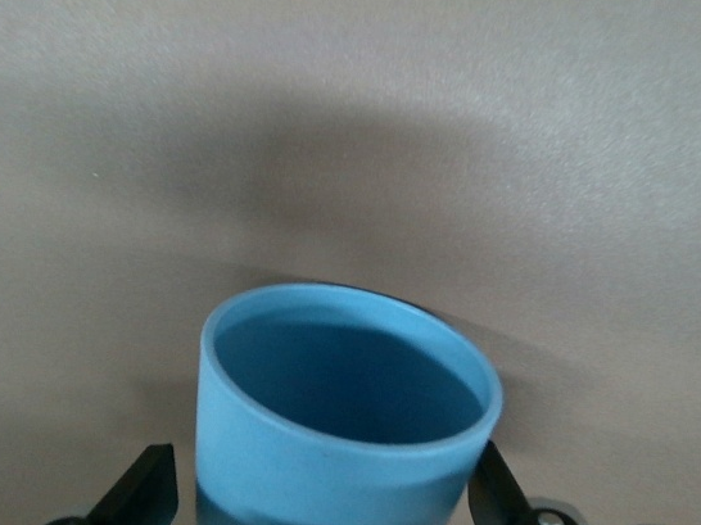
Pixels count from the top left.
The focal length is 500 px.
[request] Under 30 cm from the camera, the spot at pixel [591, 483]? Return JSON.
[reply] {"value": true}
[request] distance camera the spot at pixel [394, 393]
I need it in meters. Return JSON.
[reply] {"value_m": 0.16}
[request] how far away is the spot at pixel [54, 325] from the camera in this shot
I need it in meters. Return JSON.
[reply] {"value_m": 0.18}
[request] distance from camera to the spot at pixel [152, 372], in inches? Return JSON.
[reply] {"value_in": 7}
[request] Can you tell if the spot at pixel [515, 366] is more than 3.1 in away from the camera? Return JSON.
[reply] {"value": true}
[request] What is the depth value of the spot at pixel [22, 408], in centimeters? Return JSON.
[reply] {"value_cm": 19}
